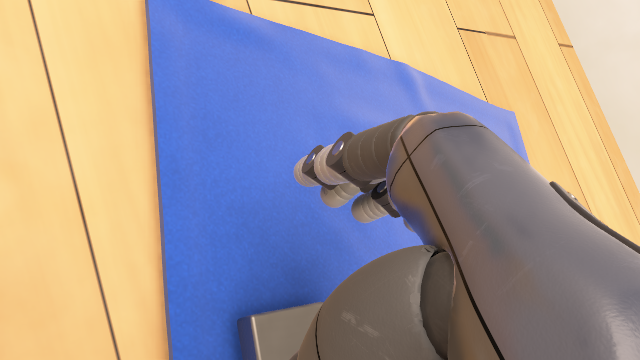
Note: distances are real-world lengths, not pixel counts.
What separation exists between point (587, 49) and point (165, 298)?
1458mm

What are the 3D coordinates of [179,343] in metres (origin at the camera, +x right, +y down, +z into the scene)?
(-0.061, 0.071, 0.214)

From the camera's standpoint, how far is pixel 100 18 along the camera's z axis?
250 mm

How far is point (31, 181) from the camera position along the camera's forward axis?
204mm

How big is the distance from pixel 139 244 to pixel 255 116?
10.2 cm

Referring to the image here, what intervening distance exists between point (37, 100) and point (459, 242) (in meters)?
0.20

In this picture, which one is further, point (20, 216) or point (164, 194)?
point (164, 194)

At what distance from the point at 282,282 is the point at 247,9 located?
0.581 ft

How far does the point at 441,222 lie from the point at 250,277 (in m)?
0.16

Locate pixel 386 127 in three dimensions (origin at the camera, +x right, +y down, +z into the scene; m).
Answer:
(0.021, -0.017, 0.157)

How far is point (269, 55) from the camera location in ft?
1.02

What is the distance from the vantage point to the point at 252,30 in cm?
30.6

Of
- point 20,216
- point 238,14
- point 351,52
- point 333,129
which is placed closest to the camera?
point 20,216

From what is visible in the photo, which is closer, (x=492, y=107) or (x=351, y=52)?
(x=351, y=52)

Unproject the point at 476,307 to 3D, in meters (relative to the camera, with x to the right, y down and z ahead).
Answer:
(0.026, 0.021, 0.083)

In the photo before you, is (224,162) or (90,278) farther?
(224,162)

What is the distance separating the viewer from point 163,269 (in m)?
0.22

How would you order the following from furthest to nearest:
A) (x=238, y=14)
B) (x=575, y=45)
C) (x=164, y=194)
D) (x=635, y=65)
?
(x=575, y=45)
(x=635, y=65)
(x=238, y=14)
(x=164, y=194)

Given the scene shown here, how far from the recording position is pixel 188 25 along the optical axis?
0.28 m

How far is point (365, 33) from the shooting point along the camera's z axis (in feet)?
1.29

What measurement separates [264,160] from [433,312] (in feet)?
0.65

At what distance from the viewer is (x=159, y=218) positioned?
233 mm

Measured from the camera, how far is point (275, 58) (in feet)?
1.03
